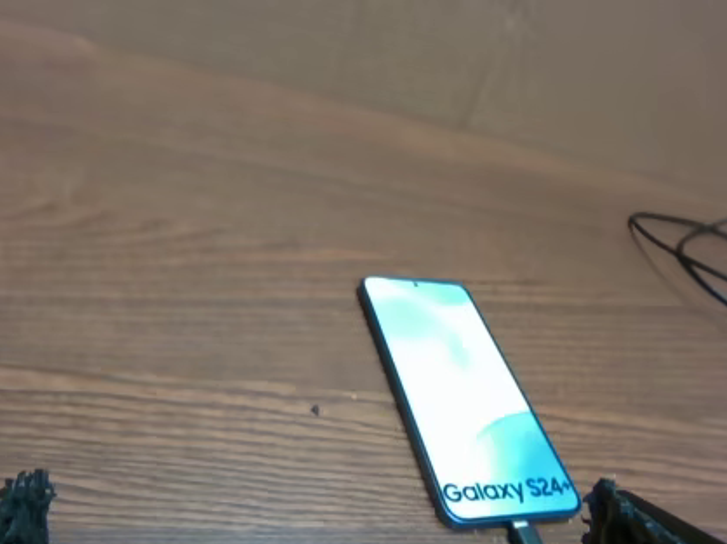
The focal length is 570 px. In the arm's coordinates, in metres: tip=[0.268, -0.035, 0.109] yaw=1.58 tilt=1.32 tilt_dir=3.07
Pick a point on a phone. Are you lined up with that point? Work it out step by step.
Phone: pixel (491, 466)
Spot straight below the gripper: below the picture
Error right in the picture ~ 0.117 m
Error up in the picture ~ 0.102 m
Picture right, in the arm's axes = (cos(yaw), sin(yaw)) = (cos(1.58), sin(1.58)) = (-0.009, 1.000)
Picture up, in the arm's axes = (-sin(yaw), cos(yaw)) = (-1.000, -0.009)
Move = error right * picture right + error up * picture up = 0.117 * (-0.009, 1.000) + 0.102 * (-1.000, -0.009) = (-0.103, 0.116) m
New position = tip + move = (0.268, -0.035) + (-0.103, 0.116) = (0.165, 0.081) m
Distance to move = sqrt((-0.103)**2 + 0.116**2) = 0.155 m
Lined up (within 0.02 m)? 0.155 >= 0.02, so no
